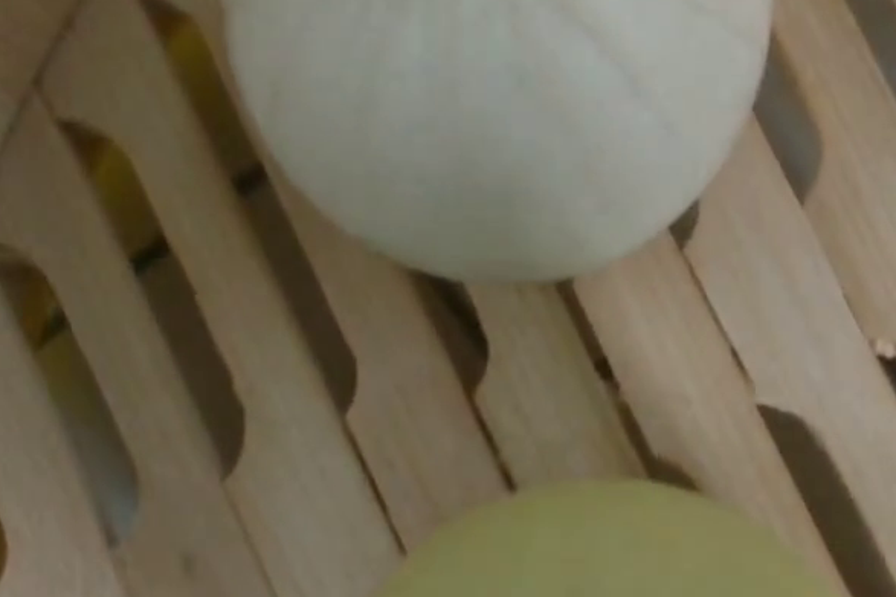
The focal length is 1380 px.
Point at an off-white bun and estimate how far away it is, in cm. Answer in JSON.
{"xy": [495, 41], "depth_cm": 11.8}
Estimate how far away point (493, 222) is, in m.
0.124
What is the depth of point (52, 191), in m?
0.156
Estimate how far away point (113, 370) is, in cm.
15.3
